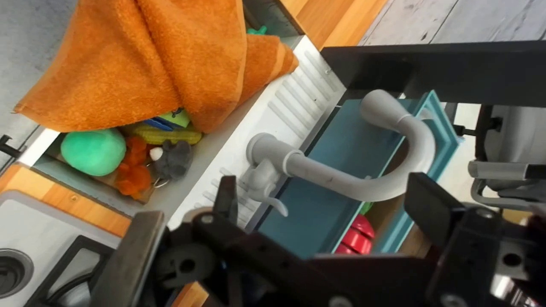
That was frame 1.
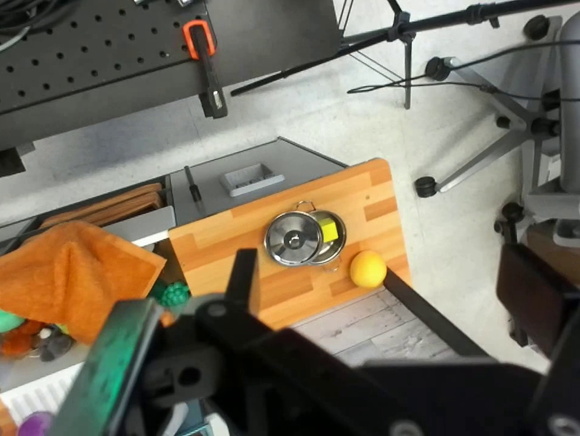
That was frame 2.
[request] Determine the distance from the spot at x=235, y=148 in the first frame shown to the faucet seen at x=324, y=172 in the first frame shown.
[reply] 0.120 meters.
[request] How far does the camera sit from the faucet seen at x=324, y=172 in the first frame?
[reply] 0.310 meters.
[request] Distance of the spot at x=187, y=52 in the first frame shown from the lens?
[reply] 0.290 meters.
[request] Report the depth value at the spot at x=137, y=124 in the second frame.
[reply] 1.150 meters.
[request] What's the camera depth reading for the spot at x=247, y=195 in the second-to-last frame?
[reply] 0.395 meters.
